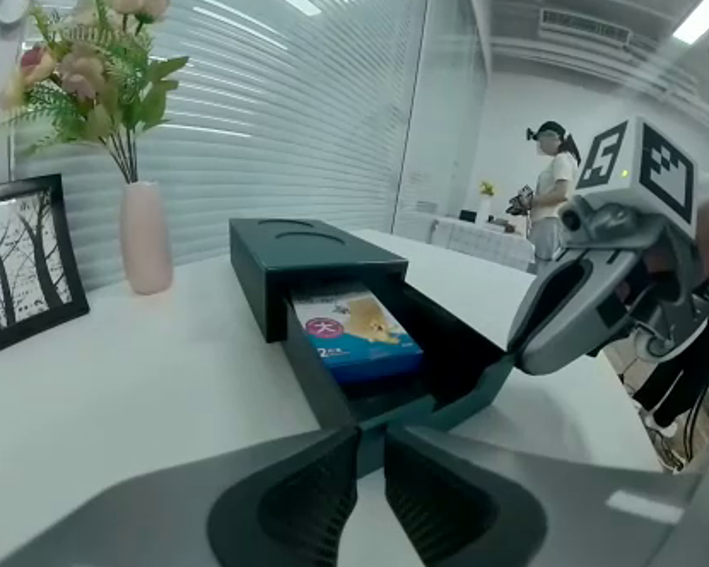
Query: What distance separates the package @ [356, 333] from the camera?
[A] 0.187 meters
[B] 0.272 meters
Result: A
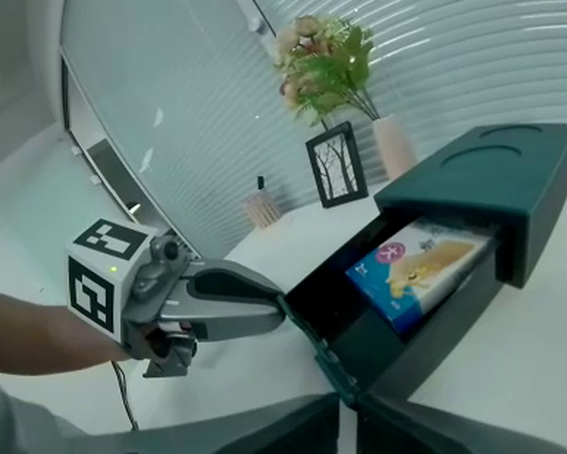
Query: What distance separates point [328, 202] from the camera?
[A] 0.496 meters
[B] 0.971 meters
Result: A
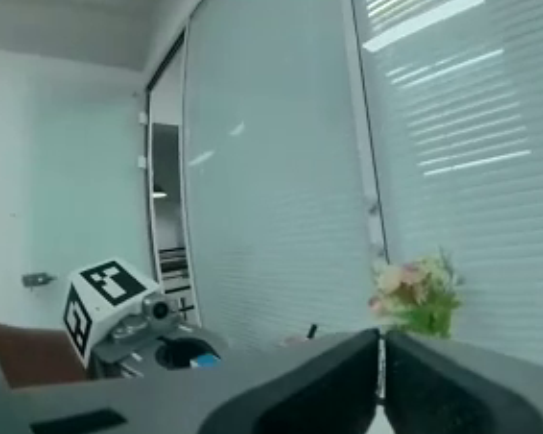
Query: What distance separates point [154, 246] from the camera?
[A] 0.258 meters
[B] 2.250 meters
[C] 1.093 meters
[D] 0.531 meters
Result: B
